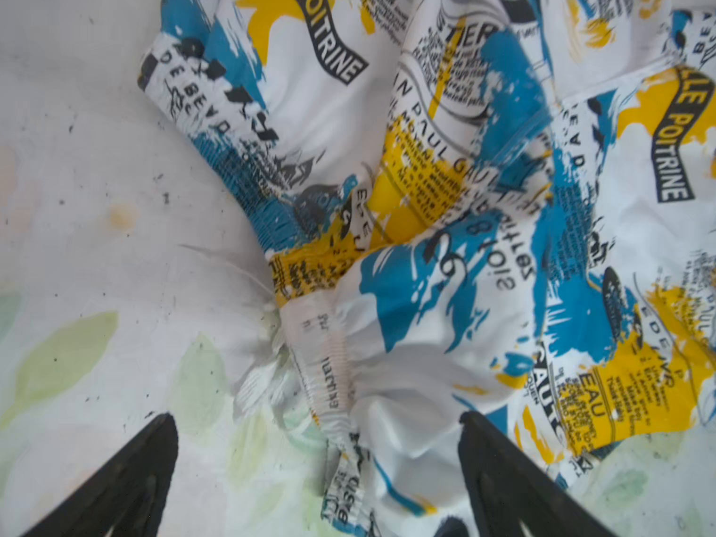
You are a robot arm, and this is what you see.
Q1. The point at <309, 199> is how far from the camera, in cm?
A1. Estimated at 16.6 cm.

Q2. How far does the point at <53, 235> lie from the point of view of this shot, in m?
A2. The camera is 0.139 m from the point at <53, 235>.

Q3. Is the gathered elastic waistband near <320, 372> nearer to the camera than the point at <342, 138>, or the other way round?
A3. The gathered elastic waistband near <320, 372> is in front.

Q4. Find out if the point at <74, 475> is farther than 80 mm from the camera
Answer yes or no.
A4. Yes.

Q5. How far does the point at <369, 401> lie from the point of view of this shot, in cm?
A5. Estimated at 13.7 cm.

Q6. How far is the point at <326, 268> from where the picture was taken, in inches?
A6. Roughly 6.2 in.

